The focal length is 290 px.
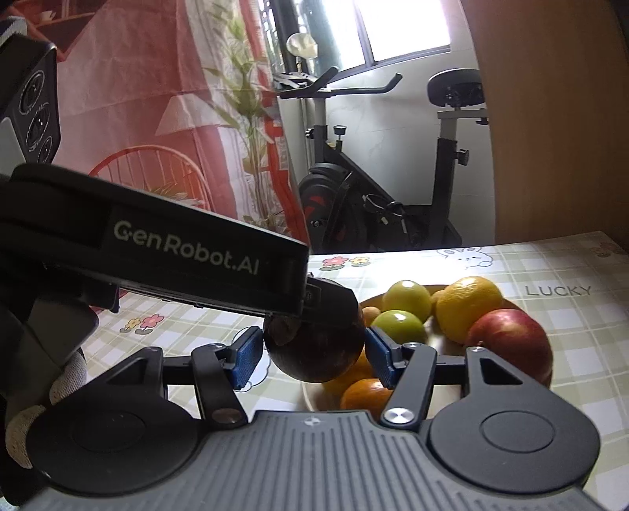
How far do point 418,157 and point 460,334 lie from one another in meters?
1.18

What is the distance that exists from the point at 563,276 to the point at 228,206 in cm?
89.5

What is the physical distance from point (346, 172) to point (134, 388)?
3.916 ft

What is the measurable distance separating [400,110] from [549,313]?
118.7cm

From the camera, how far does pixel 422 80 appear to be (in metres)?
1.00

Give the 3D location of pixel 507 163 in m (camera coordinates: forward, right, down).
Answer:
(0.434, 0.361, -0.177)

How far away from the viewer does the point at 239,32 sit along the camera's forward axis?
0.87 metres

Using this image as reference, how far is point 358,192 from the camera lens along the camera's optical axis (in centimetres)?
117.5

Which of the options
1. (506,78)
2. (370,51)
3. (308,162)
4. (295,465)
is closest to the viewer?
(295,465)

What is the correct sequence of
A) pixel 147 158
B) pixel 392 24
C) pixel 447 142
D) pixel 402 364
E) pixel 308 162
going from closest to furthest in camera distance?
pixel 402 364 < pixel 147 158 < pixel 447 142 < pixel 392 24 < pixel 308 162

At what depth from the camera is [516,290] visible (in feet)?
0.89

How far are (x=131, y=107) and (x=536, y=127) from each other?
37.13 inches

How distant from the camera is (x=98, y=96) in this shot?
0.54 meters

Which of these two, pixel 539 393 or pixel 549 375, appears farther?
pixel 549 375

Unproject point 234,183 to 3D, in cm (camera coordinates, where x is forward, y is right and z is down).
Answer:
(94.0, -25.7, -25.3)

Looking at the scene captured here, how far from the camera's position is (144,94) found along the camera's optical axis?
64.1 cm

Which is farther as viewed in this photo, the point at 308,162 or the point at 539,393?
the point at 308,162

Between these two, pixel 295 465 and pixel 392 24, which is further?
pixel 392 24

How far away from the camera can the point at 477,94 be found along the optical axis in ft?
2.10

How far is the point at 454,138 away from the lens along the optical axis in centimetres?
78.5

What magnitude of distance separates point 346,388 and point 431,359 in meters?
0.12

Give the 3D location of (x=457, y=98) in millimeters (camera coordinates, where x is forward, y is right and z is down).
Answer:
(689, 426, -471)

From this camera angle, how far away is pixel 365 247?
1265 millimetres
